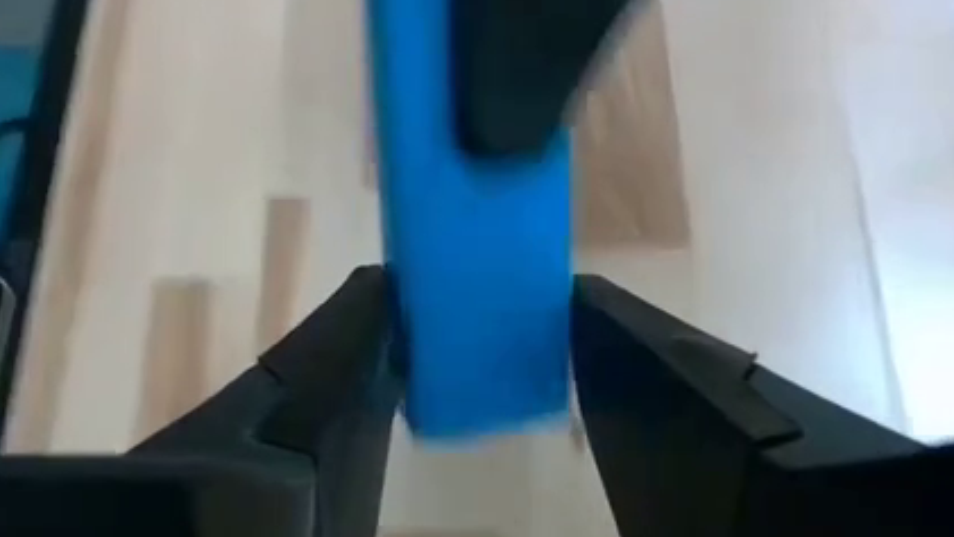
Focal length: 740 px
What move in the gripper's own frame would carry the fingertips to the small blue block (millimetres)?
left 3 millimetres, then up 17 millimetres, then back 7 millimetres
